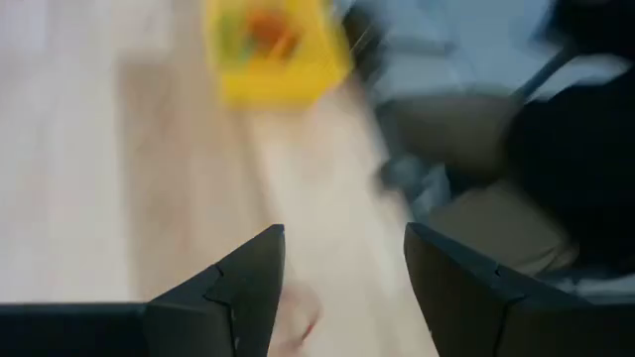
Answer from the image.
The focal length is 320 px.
<question>Please identify which of the spot at (87, 106) and the spot at (340, 140) is nearest the camera.</question>
<answer>The spot at (87, 106)</answer>
<question>If you stretched a string from the spot at (383, 334) straight to the spot at (33, 69), how long would it be? Give it in inches.</question>
<answer>13.5 inches</answer>
<question>Find the depth of the spot at (24, 76). Give it in inches.</question>
<answer>9.4 inches</answer>
<question>distance the spot at (24, 76) and the spot at (187, 269)
Give it in inches.</question>
<answer>7.5 inches</answer>
<question>What distance separates the spot at (213, 106) from the camera? Give it in inches.</question>
<answer>11.3 inches</answer>
<question>From the camera, how far is the spot at (187, 269)? Give it in inches.</question>
<answer>8.9 inches</answer>
<question>How far does the spot at (213, 106) sit from the spot at (340, 140)? Give it in inches.</question>
<answer>4.9 inches</answer>
